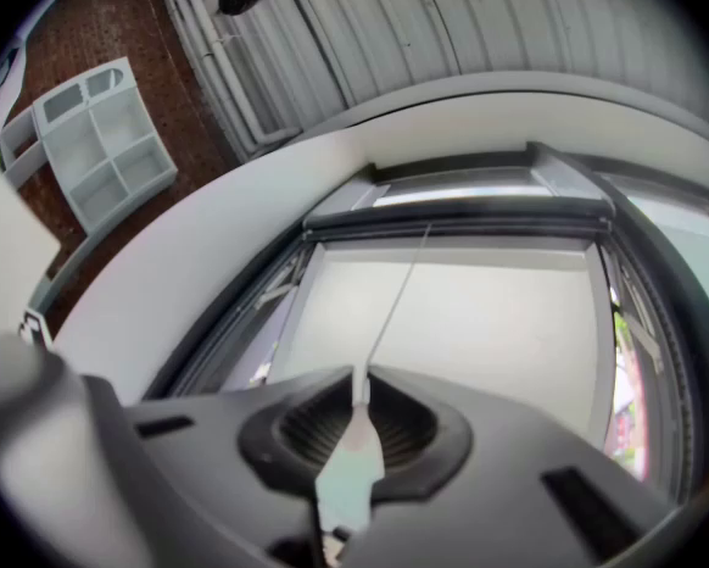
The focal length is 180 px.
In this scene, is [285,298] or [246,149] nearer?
[285,298]

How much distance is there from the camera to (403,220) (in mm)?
432

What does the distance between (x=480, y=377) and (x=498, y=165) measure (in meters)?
1.014

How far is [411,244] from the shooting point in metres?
0.473

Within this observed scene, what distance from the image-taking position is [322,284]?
60.8cm

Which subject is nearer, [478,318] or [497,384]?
[497,384]

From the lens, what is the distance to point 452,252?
0.437 meters

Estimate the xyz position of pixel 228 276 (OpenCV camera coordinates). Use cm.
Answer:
(-35.8, -2.0, 46.2)

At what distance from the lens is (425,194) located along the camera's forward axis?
848 millimetres

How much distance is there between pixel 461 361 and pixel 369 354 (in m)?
0.207

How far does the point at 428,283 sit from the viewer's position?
441 millimetres

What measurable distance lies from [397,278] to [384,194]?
28.58 inches

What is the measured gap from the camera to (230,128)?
106.4 cm

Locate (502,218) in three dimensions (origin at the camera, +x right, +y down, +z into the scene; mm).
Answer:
(312, -135, 312)

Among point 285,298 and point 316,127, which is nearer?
point 285,298

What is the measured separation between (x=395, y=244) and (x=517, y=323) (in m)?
0.353

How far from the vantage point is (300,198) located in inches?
25.63
